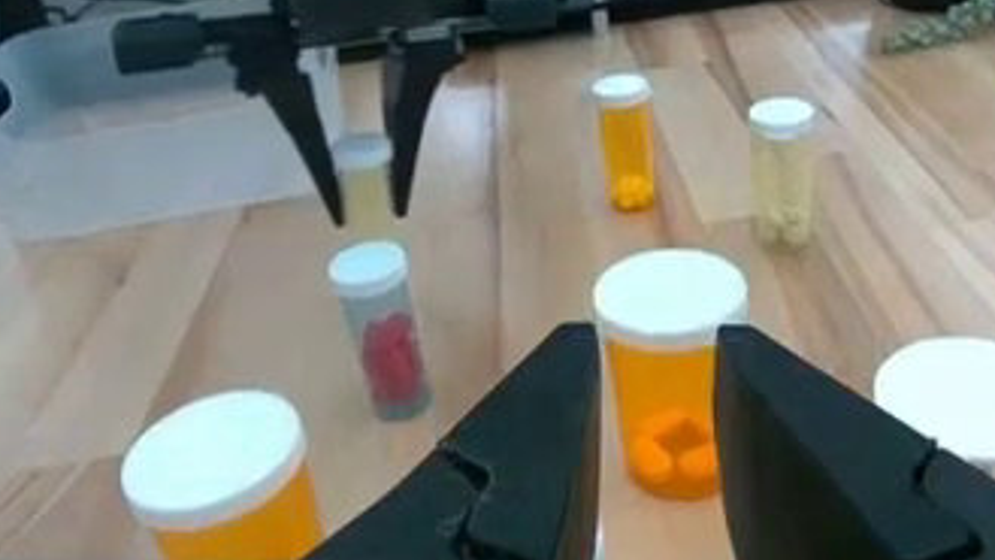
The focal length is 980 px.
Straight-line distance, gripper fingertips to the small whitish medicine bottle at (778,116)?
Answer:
Looks like 30.8 cm.
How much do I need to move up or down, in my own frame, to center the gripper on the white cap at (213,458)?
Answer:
A correction of 9.4 cm down.
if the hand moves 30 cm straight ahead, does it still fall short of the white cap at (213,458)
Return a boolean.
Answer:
false
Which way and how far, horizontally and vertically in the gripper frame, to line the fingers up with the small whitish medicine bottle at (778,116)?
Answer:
It's 7.5 cm right and 5.6 cm down.
